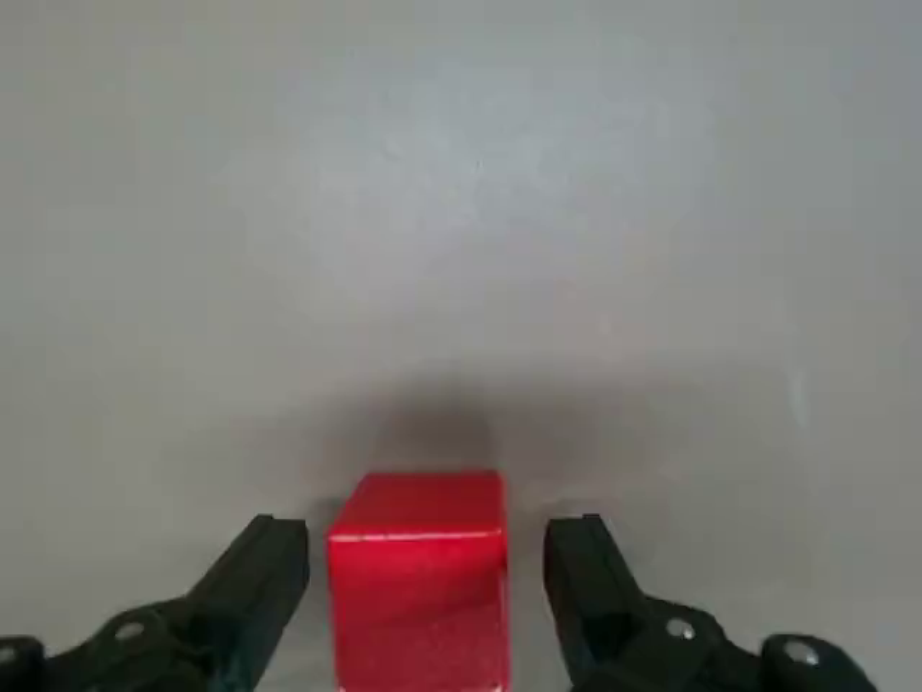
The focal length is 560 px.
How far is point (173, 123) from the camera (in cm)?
18.6
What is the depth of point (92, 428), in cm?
19.9
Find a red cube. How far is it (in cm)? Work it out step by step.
Pixel: (418, 539)
Edge pixels: (331, 583), (506, 581)
Apparent span = √((506 - 331)² + (583 - 581)²) = 175 px
True span ≈ 4.7 cm
Depth = focal length × true span / apparent span = 560 × 4.7 / 175 = 15.0 cm
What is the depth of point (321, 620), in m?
0.203
